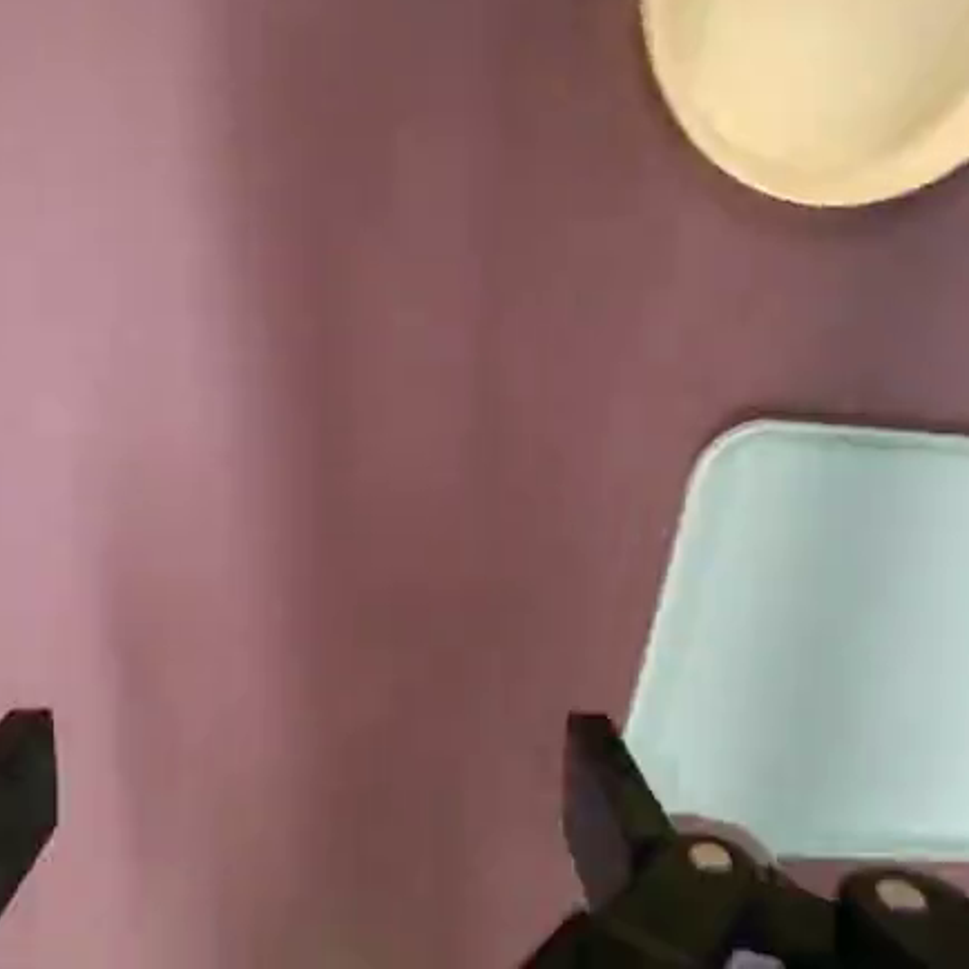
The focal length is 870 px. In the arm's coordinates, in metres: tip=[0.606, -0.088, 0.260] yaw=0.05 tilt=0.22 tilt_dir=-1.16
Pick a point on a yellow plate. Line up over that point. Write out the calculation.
Yellow plate: pixel (845, 43)
Where the gripper would land: (307, 372)
Offset right in the picture ~ 0.229 m
Offset up in the picture ~ 0.139 m
Picture right, in the arm's axes = (cos(yaw), sin(yaw)) = (cos(0.05), sin(0.05)) = (0.999, 0.050)
Picture up, in the arm's axes = (-sin(yaw), cos(yaw)) = (-0.050, 0.999)
Move = offset right * picture right + offset up * picture up = 0.229 * (0.999, 0.050) + 0.139 * (-0.050, 0.999) = (0.222, 0.150) m
Goal = tip + move = (0.606, -0.088) + (0.222, 0.150) = (0.828, 0.062) m
Length of the move = sqrt(0.222**2 + 0.150**2) = 0.268 m
Lined up before the move (within 0.02 m)? 0.268 >= 0.02, so no
